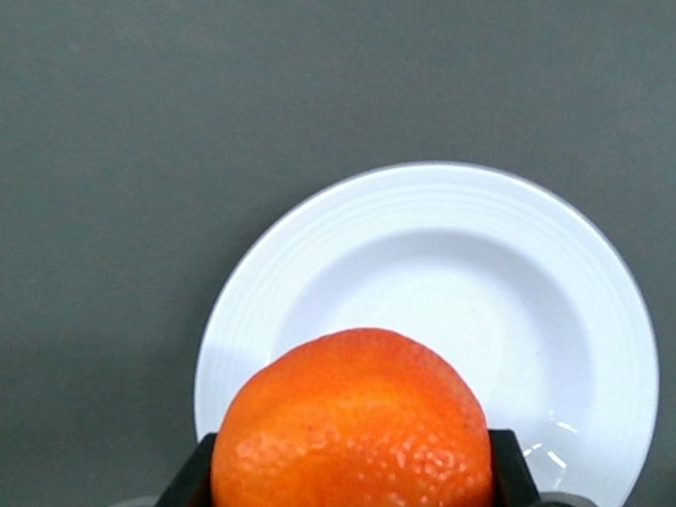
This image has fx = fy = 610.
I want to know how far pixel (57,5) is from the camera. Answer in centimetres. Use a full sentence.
The camera sees pixel (57,5) at a depth of 30.1 centimeters.

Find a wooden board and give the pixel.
I can't spot any wooden board.

